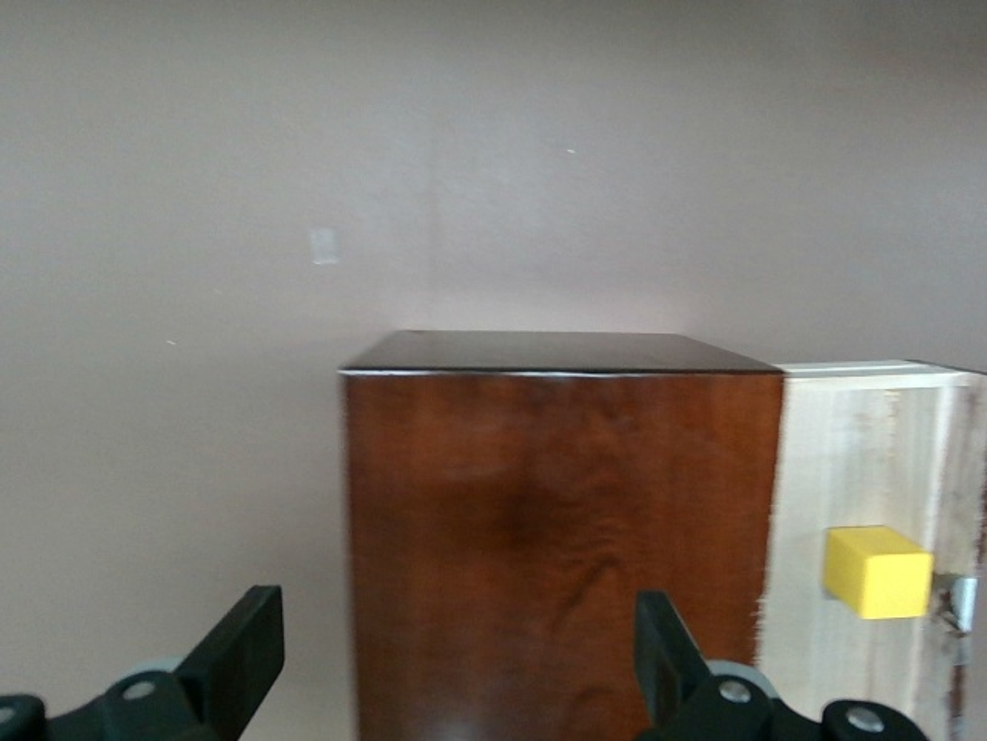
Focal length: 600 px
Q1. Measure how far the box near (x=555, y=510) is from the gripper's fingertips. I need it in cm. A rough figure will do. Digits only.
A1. 19

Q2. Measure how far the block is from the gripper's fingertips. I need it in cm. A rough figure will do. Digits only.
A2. 38

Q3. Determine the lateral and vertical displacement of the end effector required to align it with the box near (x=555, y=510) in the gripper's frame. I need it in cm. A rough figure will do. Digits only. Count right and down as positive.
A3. 4, 3

